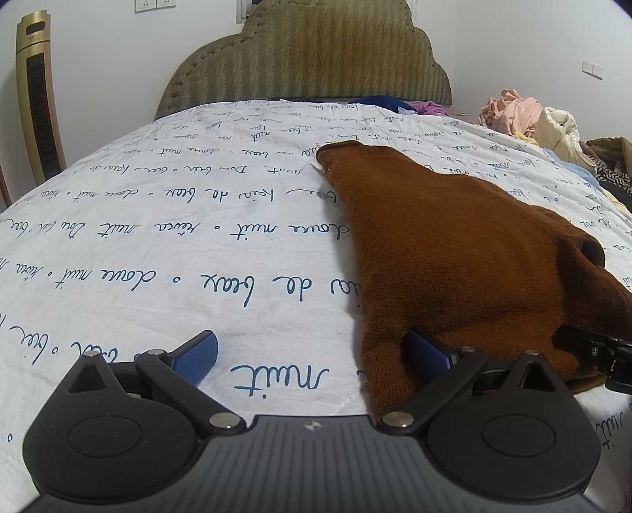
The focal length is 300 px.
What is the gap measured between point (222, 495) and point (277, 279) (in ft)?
0.495

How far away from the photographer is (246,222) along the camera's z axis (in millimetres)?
240

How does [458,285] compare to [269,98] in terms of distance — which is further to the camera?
[269,98]

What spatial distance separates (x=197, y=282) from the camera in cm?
17.8

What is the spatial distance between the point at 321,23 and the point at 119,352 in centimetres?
152.7

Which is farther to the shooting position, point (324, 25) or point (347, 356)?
point (324, 25)

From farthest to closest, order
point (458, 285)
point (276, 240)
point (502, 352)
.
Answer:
point (276, 240) > point (458, 285) > point (502, 352)

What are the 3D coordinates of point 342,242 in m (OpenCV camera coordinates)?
(0.023, -0.015, 0.222)

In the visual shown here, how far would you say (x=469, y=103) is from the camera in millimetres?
1840

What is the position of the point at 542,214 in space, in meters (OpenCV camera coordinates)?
(0.208, -0.043, 0.205)

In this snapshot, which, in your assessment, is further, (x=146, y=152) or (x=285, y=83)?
(x=285, y=83)

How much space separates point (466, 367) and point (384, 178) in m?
0.191

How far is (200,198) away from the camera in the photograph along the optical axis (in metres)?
0.272

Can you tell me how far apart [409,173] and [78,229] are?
326 millimetres

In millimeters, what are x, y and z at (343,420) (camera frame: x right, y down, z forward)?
(7, 36, 61)

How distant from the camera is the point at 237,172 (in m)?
0.322

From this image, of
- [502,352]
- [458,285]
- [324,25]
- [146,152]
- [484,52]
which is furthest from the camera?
[484,52]

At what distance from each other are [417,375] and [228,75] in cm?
126.9

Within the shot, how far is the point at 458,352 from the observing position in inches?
3.83

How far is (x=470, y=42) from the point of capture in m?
1.559

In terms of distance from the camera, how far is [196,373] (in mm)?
111

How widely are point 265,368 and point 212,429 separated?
0.248 feet

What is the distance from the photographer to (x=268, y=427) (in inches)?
2.30
